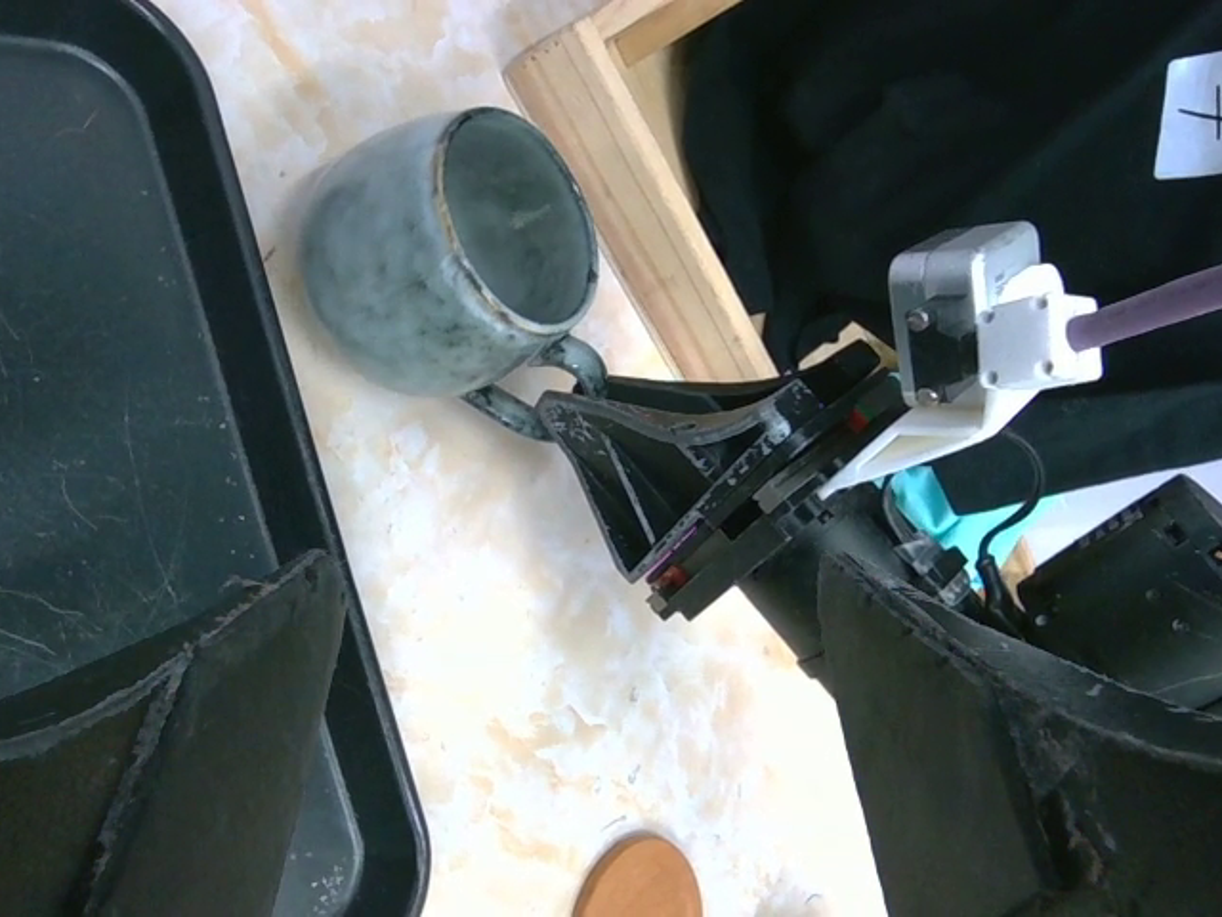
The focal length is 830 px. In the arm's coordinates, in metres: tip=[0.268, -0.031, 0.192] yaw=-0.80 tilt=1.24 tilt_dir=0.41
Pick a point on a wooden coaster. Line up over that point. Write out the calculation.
Wooden coaster: pixel (638, 874)
Spot straight below the gripper: (187, 599)
Gap right in the image ≈ 0.220 m
Gap up in the image ≈ -0.122 m
Image right, in the arm's axes = (cos(yaw), sin(yaw)) = (cos(-0.80), sin(-0.80)) = (0.697, -0.717)
Image up, in the arm's axes = (-sin(yaw), cos(yaw)) = (0.717, 0.697)
Move = gap right × image right + gap up × image up = 0.220 × (0.697, -0.717) + (-0.122) × (0.717, 0.697) = (0.066, -0.243) m
Target = tip + move = (0.268, -0.031) + (0.066, -0.243) = (0.334, -0.274) m
Length of the move = √(0.066² + (-0.243)²) = 0.252 m
Lined up before moving (within 0.02 m)? 0.252 ≥ 0.02, so no
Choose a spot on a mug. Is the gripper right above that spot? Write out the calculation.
Mug: pixel (447, 237)
Spot straight below the gripper: (187, 599)
Gap right in the image ≈ 0.027 m
Gap up in the image ≈ 0.104 m
Image right, in the arm's axes = (cos(yaw), sin(yaw)) = (cos(-0.80), sin(-0.80)) = (0.697, -0.717)
Image up, in the arm's axes = (-sin(yaw), cos(yaw)) = (0.717, 0.697)
Move = gap right × image right + gap up × image up = 0.027 × (0.697, -0.717) + 0.104 × (0.717, 0.697) = (0.093, 0.053) m
Target = tip + move = (0.268, -0.031) + (0.093, 0.053) = (0.361, 0.022) m
Length of the move = √(0.093² + 0.053²) = 0.107 m
Lined up (within 0.02 m)? 0.107 ≥ 0.02, so no
